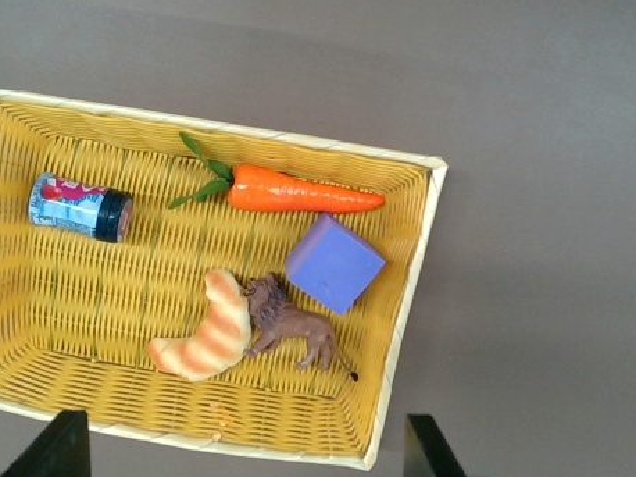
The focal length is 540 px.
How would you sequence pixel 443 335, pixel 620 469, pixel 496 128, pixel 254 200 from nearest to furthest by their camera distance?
pixel 254 200 → pixel 496 128 → pixel 443 335 → pixel 620 469

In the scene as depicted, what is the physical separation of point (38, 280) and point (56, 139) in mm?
138

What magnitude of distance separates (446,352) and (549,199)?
0.179 meters

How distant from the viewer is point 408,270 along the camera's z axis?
18.45 inches

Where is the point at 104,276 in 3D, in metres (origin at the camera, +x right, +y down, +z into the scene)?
(-0.207, 0.037, 0.512)

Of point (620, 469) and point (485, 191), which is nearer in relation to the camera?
point (485, 191)

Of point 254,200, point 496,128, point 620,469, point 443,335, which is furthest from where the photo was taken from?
point 620,469

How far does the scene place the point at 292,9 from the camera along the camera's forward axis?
1.560ft

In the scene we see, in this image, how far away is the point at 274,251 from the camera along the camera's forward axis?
0.518 m

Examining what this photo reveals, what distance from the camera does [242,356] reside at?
509 mm

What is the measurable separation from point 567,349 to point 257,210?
1.126 ft

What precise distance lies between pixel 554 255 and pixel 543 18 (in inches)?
8.69

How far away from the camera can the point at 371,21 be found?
1.580 ft

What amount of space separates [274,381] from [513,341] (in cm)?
24.3

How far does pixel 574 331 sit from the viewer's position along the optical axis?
0.553 metres

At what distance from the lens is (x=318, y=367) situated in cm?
53.6

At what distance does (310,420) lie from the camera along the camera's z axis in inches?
20.54

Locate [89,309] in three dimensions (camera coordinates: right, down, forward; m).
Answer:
(-0.225, 0.070, 0.518)

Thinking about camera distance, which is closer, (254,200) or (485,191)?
(254,200)

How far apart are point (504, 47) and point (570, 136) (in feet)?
0.342

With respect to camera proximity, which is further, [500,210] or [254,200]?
[500,210]

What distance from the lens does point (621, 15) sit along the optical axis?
494 mm

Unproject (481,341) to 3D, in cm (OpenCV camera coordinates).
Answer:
(16.3, 10.3, 54.9)
